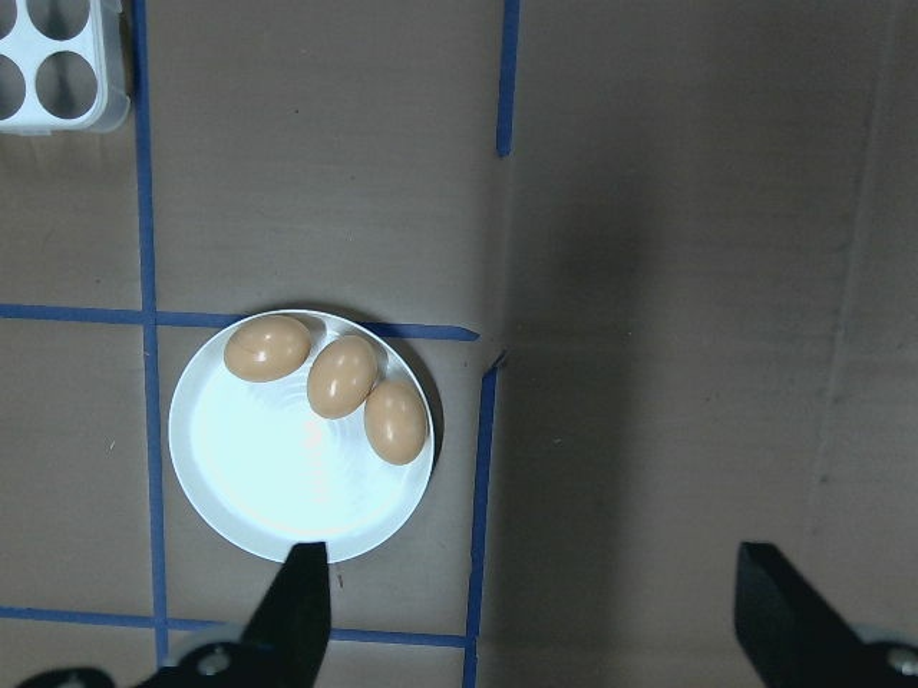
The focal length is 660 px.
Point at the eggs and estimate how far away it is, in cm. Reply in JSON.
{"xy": [342, 376], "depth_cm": 42.1}
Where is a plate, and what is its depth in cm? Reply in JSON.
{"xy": [280, 480], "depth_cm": 47.3}
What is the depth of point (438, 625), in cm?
49.5
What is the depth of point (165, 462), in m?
0.477
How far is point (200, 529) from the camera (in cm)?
48.6
